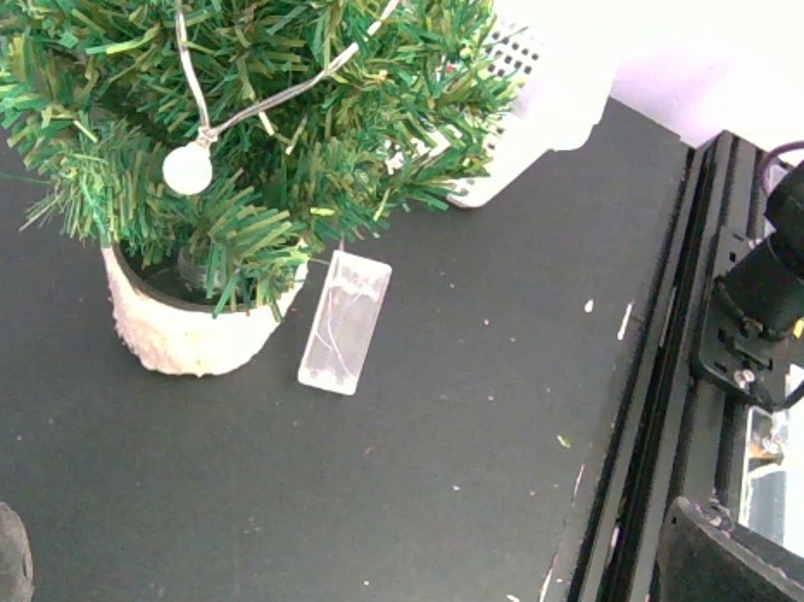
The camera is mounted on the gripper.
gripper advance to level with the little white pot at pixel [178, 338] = 22 centimeters
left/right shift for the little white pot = 8 centimeters left
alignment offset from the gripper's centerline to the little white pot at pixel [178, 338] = 8 centimeters left, then 9 centimeters down
